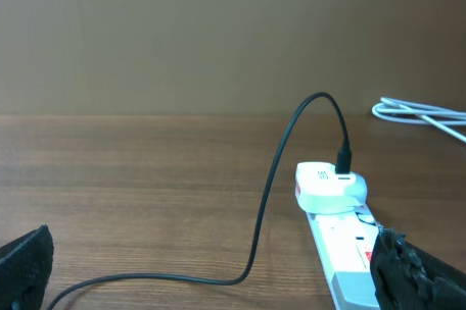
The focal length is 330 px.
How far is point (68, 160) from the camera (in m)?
0.483
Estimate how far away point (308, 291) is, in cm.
28.7
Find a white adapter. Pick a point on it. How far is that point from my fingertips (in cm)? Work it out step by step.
Where the fingertips would meet: pixel (211, 246), depth ≈ 9.5 cm
White adapter: pixel (330, 192), depth ≈ 32.9 cm
Forward = object depth − fingertip depth = 32.9 − 9.5 = 23.4 cm
Right of the fingertips ≈ 11.7 cm
Down from the fingertips ≈ 3.2 cm
Straight-line distance = √(forward² + right² + down²) = √(23.4² + 11.7² + 3.2²) = 26.4 cm
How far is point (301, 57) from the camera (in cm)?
58.8
